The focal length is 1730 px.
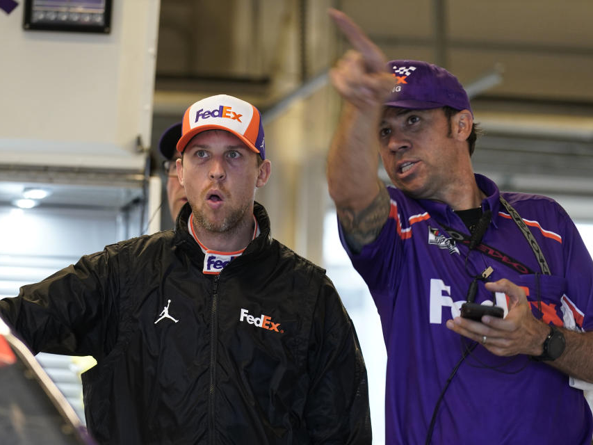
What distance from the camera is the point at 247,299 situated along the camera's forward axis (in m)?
5.01

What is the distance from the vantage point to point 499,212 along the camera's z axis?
211 inches

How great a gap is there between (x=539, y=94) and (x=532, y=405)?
57.7 ft

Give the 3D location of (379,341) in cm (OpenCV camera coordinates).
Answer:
(100, 144, 2085)

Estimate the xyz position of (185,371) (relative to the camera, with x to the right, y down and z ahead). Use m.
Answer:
(-0.30, 0.41, 4.74)

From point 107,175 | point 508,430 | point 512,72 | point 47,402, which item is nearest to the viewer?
point 47,402

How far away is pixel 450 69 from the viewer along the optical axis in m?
22.0

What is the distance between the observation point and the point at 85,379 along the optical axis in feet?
16.1

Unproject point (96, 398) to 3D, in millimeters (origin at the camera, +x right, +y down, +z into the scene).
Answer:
(-553, 486, 4794)

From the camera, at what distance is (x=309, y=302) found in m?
5.09

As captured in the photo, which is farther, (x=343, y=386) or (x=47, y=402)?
(x=343, y=386)

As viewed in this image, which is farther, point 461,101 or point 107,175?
point 107,175

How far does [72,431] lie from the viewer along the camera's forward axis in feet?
9.89

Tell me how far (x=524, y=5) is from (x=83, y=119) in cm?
1468

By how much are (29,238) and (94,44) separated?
1029 mm

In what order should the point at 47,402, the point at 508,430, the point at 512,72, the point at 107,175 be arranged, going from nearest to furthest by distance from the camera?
the point at 47,402
the point at 508,430
the point at 107,175
the point at 512,72

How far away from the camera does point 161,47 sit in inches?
943

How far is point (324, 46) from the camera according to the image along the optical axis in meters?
19.3

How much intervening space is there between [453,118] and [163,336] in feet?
3.97

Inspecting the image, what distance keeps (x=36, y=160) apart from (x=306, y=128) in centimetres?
1283

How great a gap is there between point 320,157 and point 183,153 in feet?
47.3

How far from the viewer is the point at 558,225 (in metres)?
5.32

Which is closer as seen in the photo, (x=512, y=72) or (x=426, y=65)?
(x=426, y=65)
